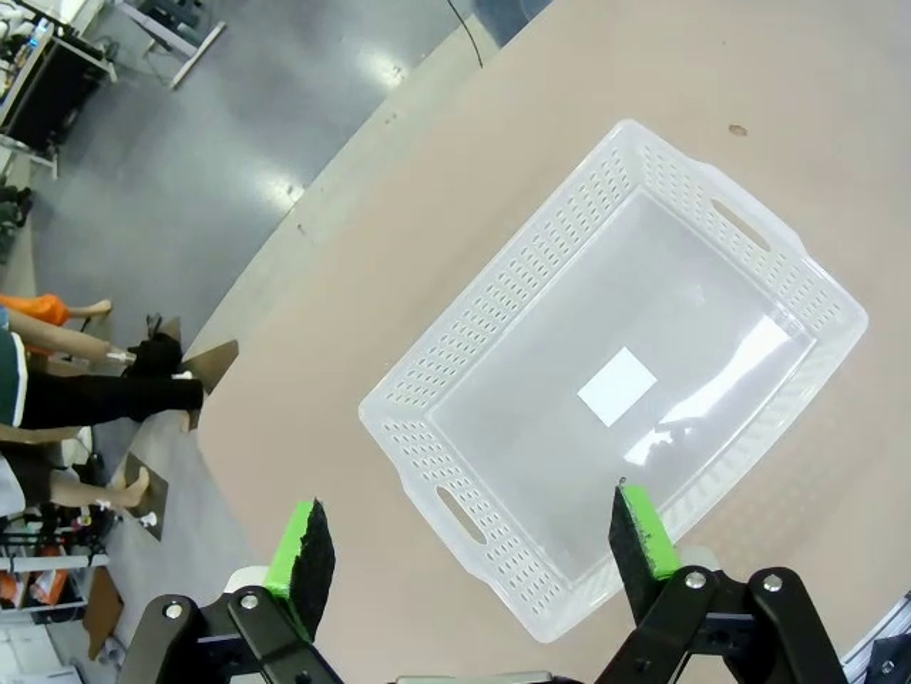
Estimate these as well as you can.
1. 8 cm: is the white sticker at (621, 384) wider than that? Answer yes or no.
no
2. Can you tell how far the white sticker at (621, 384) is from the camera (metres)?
Depth: 0.365 m.
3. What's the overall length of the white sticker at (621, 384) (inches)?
About 2.0 in.
